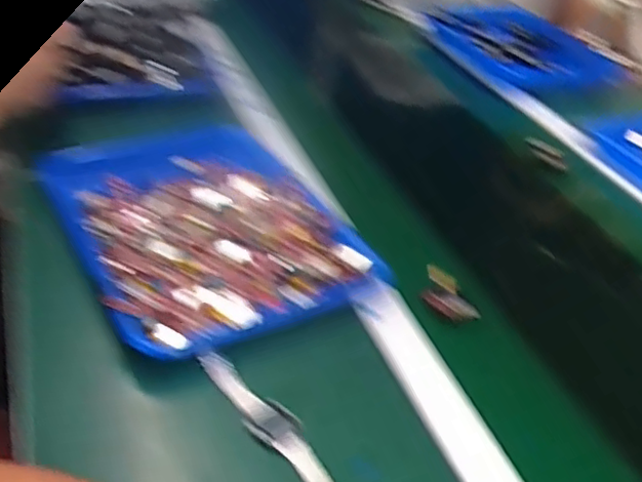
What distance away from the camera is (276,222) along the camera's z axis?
27.27 inches

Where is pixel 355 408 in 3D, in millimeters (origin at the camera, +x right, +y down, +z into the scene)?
(27, 129, 527)

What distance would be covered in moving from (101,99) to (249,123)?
0.195 meters

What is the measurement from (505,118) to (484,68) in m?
0.271

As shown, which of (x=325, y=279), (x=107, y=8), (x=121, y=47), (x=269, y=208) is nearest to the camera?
(x=325, y=279)

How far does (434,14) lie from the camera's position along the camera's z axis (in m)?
1.237

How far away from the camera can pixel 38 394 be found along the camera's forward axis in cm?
52.4

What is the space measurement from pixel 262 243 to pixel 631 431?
0.402 metres

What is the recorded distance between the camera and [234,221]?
69.4 centimetres

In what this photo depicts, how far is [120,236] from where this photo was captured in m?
0.649

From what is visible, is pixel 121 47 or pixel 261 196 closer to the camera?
pixel 261 196

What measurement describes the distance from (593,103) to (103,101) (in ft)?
2.800

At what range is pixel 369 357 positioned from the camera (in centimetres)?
54.2

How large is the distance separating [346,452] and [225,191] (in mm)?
314

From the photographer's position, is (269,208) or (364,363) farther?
(269,208)

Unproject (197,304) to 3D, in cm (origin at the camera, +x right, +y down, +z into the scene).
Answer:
(-10.7, 5.5, 59.2)

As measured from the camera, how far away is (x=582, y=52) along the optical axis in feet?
4.113

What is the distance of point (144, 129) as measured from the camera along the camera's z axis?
2.753 ft

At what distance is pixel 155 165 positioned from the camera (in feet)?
2.546

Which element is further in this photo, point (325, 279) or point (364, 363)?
point (325, 279)

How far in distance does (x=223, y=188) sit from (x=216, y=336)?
204 millimetres

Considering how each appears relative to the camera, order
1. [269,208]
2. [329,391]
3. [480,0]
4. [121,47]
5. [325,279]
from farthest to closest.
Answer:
1. [480,0]
2. [121,47]
3. [269,208]
4. [325,279]
5. [329,391]

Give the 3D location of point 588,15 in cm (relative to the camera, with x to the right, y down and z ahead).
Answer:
(51.3, -43.2, 131.1)
